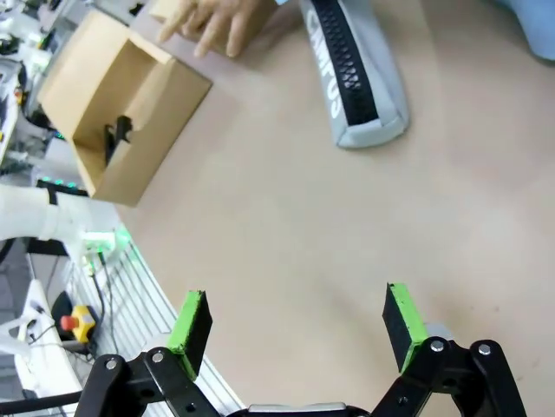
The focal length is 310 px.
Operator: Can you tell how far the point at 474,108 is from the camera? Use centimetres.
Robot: 26.9
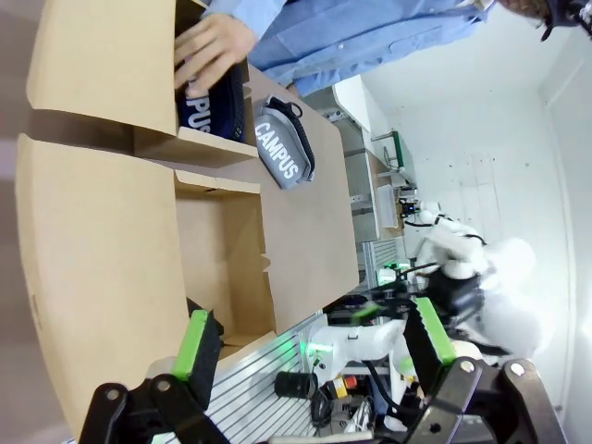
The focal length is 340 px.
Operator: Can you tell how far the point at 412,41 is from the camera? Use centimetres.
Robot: 70.1
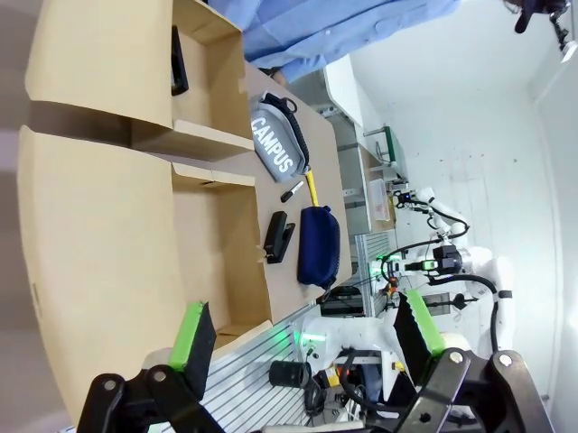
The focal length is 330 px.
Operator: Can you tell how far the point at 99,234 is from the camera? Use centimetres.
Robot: 23.4
